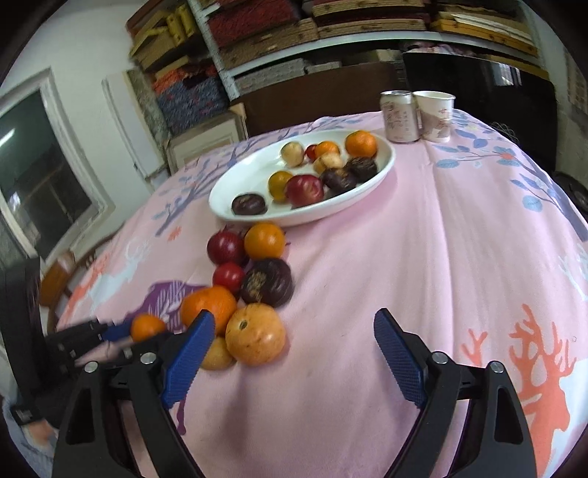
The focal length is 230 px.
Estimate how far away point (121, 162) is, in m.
1.023
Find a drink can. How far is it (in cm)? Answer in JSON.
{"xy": [399, 105], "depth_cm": 28.0}
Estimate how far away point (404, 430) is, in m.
0.083
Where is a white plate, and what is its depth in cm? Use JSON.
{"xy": [250, 175], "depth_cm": 35.9}
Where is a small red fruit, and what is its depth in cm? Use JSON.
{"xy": [229, 276], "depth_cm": 18.4}
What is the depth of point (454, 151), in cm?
25.7
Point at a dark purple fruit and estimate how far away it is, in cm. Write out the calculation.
Position in the image: (268, 282)
Opposite edges: (244, 278), (293, 285)
Span in pixels = √((293 − 244)² + (285 − 278)²) = 49 px
Actual span ≈ 4.0 cm
Depth = focal length × actual span ÷ span in pixels = 230 × 4.0 ÷ 49 = 18.8 cm
